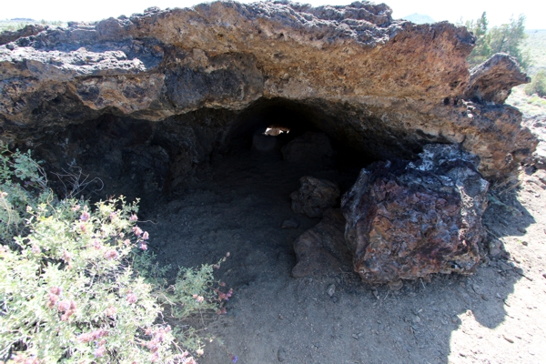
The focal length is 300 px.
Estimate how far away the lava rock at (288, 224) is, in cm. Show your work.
Opposite edges: (281, 224), (298, 224)
Physical span ~ 21.1 cm
Span in the image = 298 - 281 = 17 px
Depth = focal length * physical span / span in the image = 300 * 21.1 / 17 = 372.4 cm
